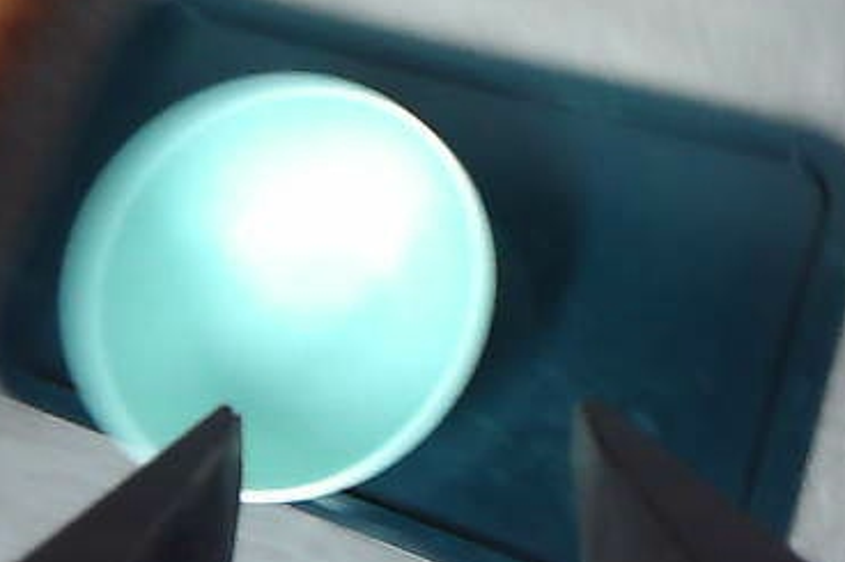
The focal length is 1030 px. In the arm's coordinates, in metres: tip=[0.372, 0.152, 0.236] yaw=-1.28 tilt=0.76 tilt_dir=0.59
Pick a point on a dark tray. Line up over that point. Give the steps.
Dark tray: pixel (683, 237)
Spot straight below the gripper: (583, 517)
Gap right in the image ≈ 0.037 m
Gap up in the image ≈ 0.084 m
Image right, in the arm's axes = (cos(yaw), sin(yaw)) = (cos(-1.28), sin(-1.28)) = (0.287, -0.958)
Image up, in the arm's axes = (-sin(yaw), cos(yaw)) = (0.958, 0.287)
Move = gap right × image right + gap up × image up = 0.037 × (0.287, -0.958) + 0.084 × (0.958, 0.287) = (0.091, -0.011) m
Goal = tip + move = (0.372, 0.152) + (0.091, -0.011) = (0.463, 0.141) m
Distance to move = √(0.091² + (-0.011)²) = 0.092 m
Lined up to begin with (within 0.02 m)? 0.092 ≥ 0.02, so no
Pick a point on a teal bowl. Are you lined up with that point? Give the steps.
Teal bowl: pixel (283, 255)
Spot straight below the gripper: (583, 517)
Gap right in the image ≈ -0.092 m
Gap up in the image ≈ 0.082 m
Image right, in the arm's axes = (cos(yaw), sin(yaw)) = (cos(-1.28), sin(-1.28)) = (0.287, -0.958)
Image up, in the arm's axes = (-sin(yaw), cos(yaw)) = (0.958, 0.287)
Move = gap right × image right + gap up × image up = -0.092 × (0.287, -0.958) + 0.082 × (0.958, 0.287) = (0.052, 0.112) m
Goal = tip + move = (0.372, 0.152) + (0.052, 0.112) = (0.424, 0.264) m
Distance to move = √(0.052² + 0.112²) = 0.123 m
Lined up (within 0.02 m)? 0.123 ≥ 0.02, so no
